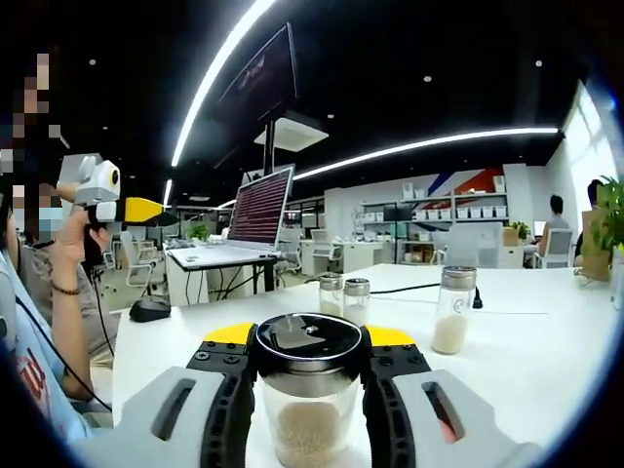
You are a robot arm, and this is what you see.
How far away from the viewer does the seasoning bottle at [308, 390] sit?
Depth: 73 mm.
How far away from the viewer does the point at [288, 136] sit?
Depth: 3038 mm.
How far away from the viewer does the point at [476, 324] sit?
Depth: 263 mm.
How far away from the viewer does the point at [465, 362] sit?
Depth: 173 mm.
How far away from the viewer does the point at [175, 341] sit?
Depth: 243 mm.
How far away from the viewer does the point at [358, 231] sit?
Depth: 5192 mm.
